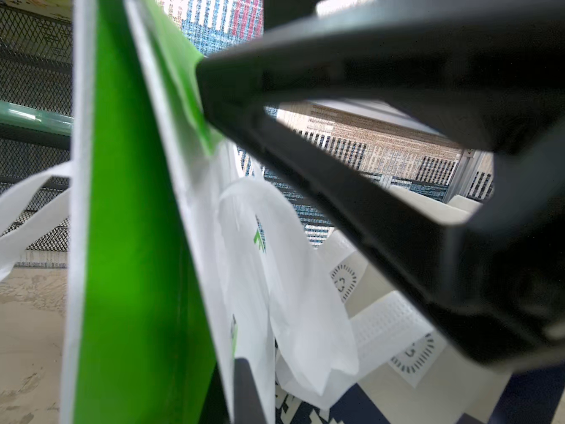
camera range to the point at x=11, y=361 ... 29.9 centimetres.
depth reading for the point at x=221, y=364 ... 6.7 centimetres.
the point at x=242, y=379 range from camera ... 8.0 centimetres.
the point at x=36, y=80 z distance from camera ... 38.7 centimetres.
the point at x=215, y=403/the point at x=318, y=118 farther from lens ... The point at x=318, y=118.
